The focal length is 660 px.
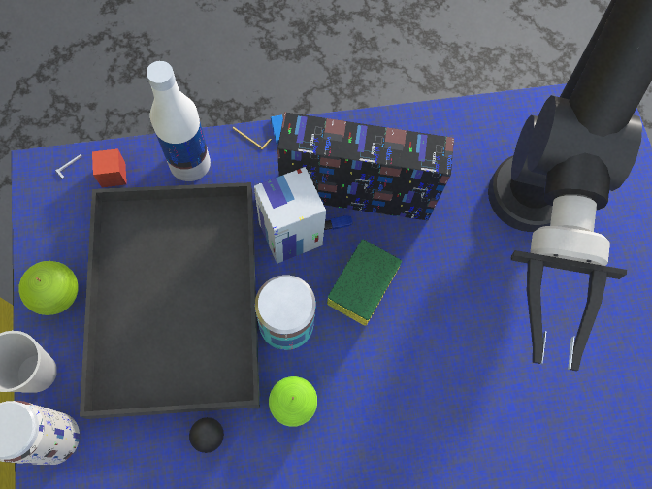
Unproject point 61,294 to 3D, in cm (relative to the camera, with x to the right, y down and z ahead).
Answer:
(-33.8, 6.4, 85.3)

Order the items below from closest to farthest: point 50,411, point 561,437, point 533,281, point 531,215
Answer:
point 533,281 < point 50,411 < point 561,437 < point 531,215

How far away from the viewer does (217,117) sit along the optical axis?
2009mm

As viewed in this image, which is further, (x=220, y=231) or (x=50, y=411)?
(x=220, y=231)

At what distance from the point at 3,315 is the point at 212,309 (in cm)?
93.1

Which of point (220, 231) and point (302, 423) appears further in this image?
point (220, 231)

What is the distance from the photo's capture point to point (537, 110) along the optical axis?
104.0 cm

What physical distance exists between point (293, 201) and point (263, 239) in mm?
137

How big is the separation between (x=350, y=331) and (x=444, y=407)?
160 millimetres

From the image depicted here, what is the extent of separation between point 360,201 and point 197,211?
0.769 ft

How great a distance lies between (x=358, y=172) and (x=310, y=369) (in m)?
0.270

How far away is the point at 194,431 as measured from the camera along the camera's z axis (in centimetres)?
81.8

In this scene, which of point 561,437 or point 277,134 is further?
point 277,134

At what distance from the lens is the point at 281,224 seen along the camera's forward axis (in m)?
0.816

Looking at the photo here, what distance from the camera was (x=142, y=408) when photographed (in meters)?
0.827

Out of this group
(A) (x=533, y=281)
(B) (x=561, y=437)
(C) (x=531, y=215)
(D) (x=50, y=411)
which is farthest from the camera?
(C) (x=531, y=215)

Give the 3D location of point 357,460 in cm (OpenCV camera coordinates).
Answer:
(4.1, 27.7, 85.0)

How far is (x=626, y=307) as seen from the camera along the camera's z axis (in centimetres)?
93.6

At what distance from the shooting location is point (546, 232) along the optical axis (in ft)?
2.293

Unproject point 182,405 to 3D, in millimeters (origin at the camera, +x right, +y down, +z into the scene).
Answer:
(-179, 201, 831)

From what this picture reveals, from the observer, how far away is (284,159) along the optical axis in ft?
2.788

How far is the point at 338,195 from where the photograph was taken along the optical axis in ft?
3.048

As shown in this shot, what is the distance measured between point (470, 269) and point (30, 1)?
72.14 inches
